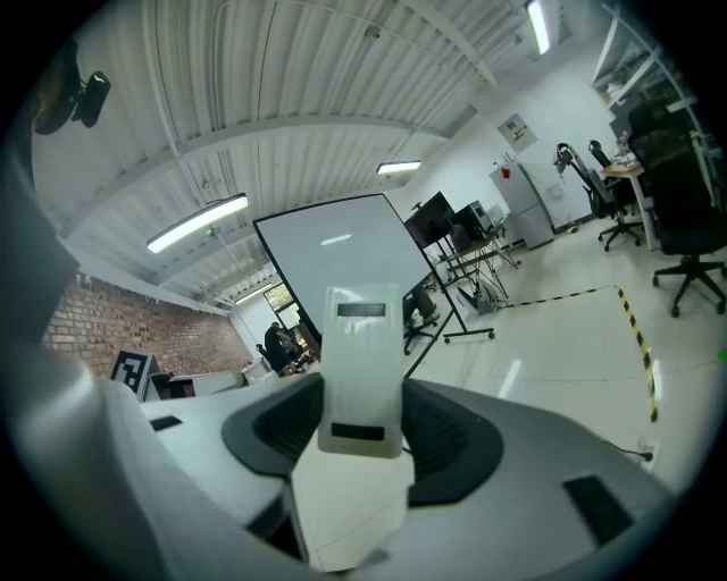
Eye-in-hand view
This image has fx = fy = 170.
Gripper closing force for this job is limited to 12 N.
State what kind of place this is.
It is an indoor workshop or office space with a shiny, pale floor.
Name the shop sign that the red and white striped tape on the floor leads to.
The tape is yellow and black, and no shop sign is visible.
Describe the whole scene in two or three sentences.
A gripper holds a pale, translucent rectangular object with dark strips near its ends. Behind it is a bright indoor workspace with a large board on a wheeled stand, desks, monitors and office chairs. A brick wall runs along the left, and long lights hang under a white ribbed ceiling.
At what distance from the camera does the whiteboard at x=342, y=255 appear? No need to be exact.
The z-distance from the camera to the whiteboard at x=342, y=255 is 111 centimetres.
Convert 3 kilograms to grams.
3000 grams
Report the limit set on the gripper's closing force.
12 N
